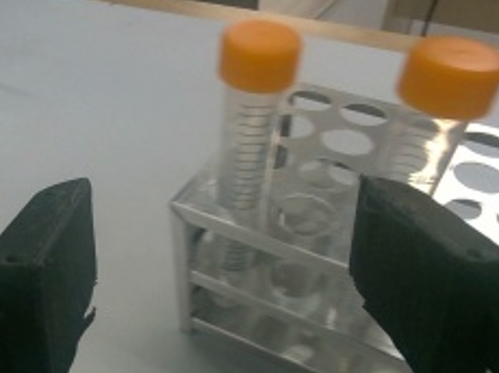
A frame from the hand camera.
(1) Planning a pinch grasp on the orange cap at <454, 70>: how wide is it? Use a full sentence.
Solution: The breadth of the orange cap at <454, 70> is about 0.8 inches.
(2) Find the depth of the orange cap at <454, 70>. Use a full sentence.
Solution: The orange cap at <454, 70> has a depth from the camera of 3.8 inches.
